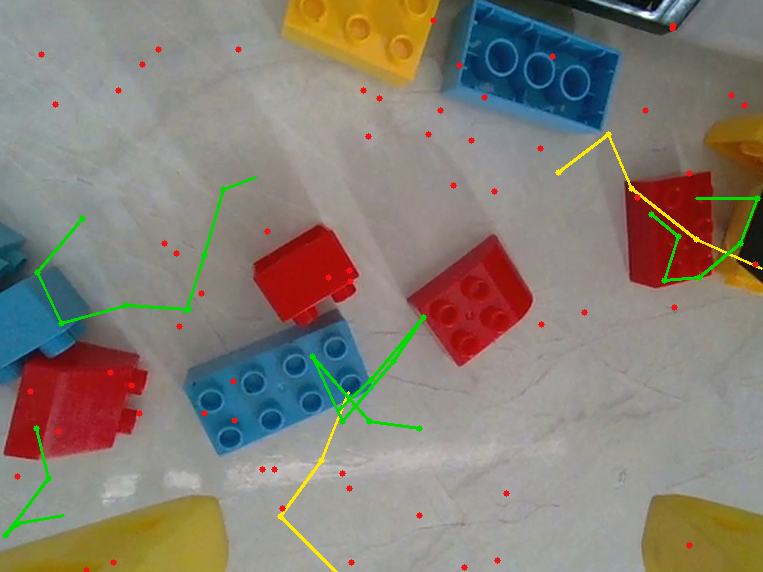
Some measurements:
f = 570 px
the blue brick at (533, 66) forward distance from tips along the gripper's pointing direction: 17.0 cm
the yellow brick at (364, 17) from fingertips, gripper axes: 2.3 cm to the left, 7.8 cm up, 14.6 cm forward
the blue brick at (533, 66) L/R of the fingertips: Right
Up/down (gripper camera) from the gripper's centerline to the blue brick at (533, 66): Up
